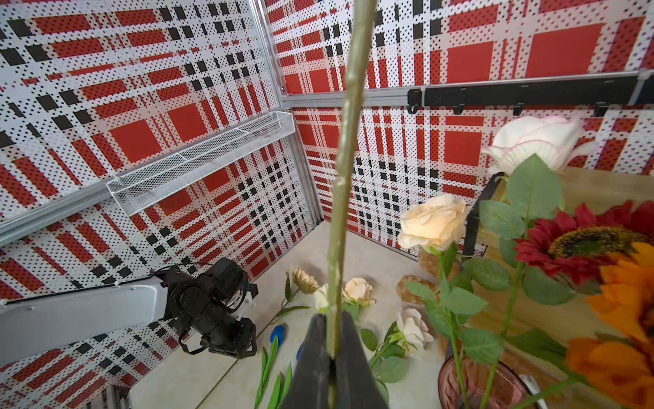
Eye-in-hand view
In camera coordinates, the spot at pixel column 411, row 159 has a depth of 568 mm.
The camera sees the spot at pixel column 495, row 345 at a depth of 238 mm.
In this image, the depth of the spot at pixel column 391, row 261 is roughly 711 mm.
